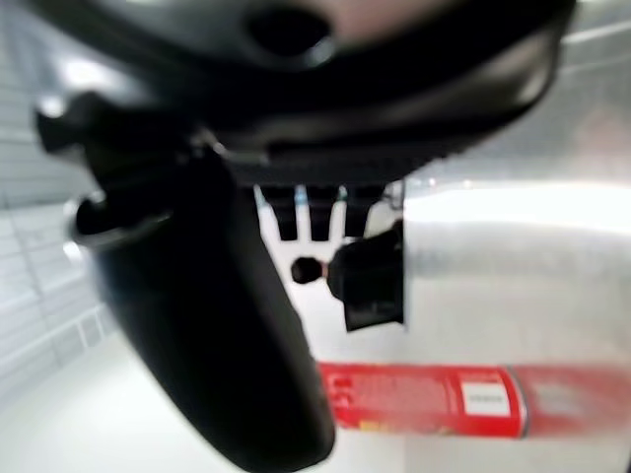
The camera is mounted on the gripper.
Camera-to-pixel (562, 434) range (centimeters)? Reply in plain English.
Pixel (562, 434) is at a depth of 19.3 centimetres.

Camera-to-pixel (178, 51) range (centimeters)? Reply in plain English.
Pixel (178, 51) is at a depth of 4.4 centimetres.

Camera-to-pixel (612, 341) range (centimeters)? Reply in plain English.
Pixel (612, 341) is at a depth of 14.6 centimetres.

